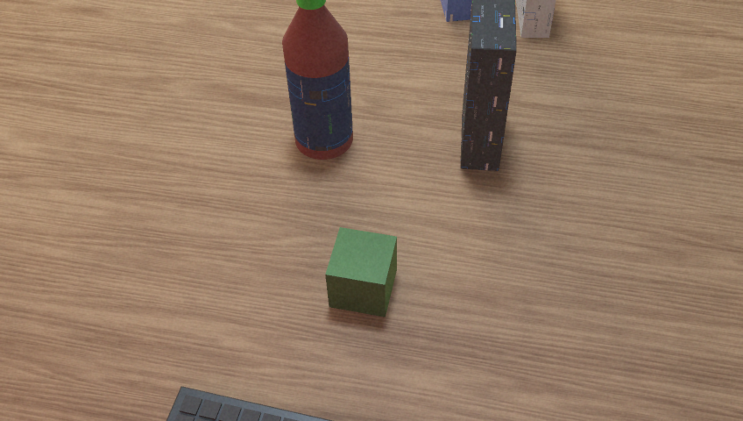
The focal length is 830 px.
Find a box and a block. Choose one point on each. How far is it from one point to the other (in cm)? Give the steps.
Box: pixel (487, 82), depth ≈ 84.9 cm
Block: pixel (362, 271), depth ≈ 79.8 cm
Offset across the image ≈ 22.7 cm
Depth offset = 84.9 − 79.8 = 5.1 cm
Straight-line distance = √(offset across the image² + depth offset²) = √(22.7² + 5.1²) = 23.3 cm
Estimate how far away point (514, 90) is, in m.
1.03
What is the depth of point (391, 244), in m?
0.82
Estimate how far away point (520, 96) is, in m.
1.03
